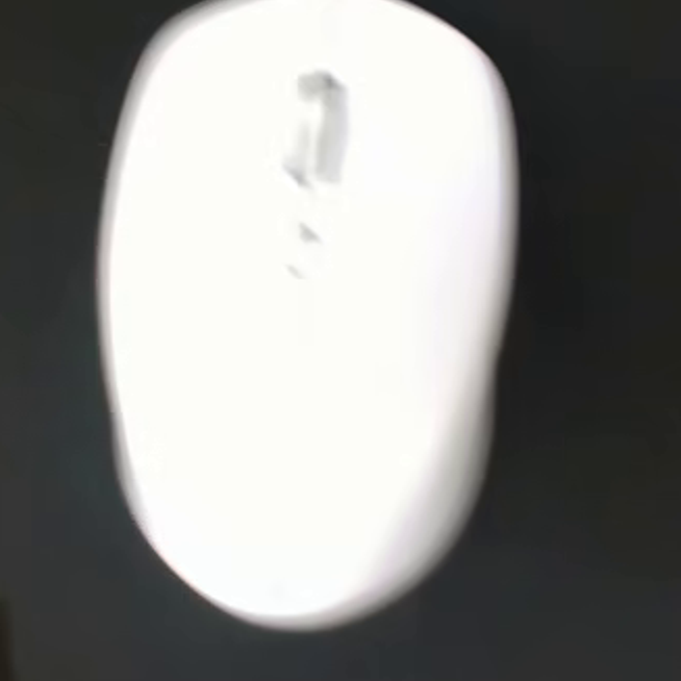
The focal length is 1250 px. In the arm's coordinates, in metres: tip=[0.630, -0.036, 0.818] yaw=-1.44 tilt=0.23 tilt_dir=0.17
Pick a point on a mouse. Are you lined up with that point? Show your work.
Mouse: at (307, 248)
Going straight down, the gripper lands at: (391, 421)
Error right in the image ≈ -0.013 m
Error up in the image ≈ 0.029 m
Image right, in the arm's axes = (cos(yaw), sin(yaw)) = (cos(-1.44), sin(-1.44)) = (0.130, -0.991)
Image up, in the arm's axes = (-sin(yaw), cos(yaw)) = (0.991, 0.130)
Move = error right × image right + error up × image up = -0.013 × (0.130, -0.991) + 0.029 × (0.991, 0.130) = (0.027, 0.017) m
Target = tip + move = (0.630, -0.036) + (0.027, 0.017) = (0.657, -0.019) m
Length of the move = √(0.027² + 0.017²) = 0.032 m
Lined up (within 0.02 m)? 0.032 ≥ 0.02, so no
